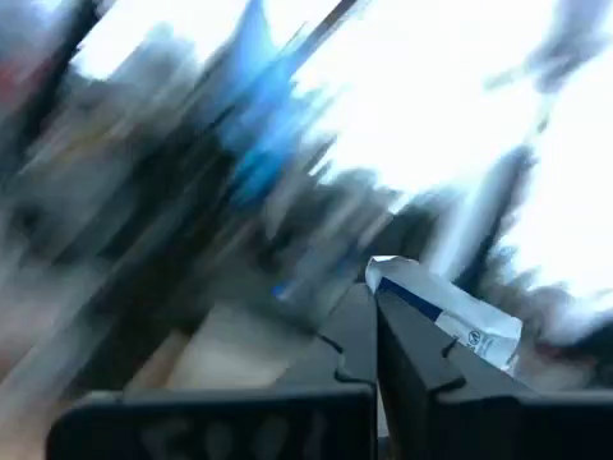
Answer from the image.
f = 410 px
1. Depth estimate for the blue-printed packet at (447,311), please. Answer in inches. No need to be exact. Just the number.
4
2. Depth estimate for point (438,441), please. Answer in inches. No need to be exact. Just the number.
2
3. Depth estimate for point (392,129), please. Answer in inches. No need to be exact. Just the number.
37
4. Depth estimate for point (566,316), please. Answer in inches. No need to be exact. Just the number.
39
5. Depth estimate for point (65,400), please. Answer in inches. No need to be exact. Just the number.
16
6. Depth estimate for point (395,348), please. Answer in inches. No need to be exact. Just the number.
3
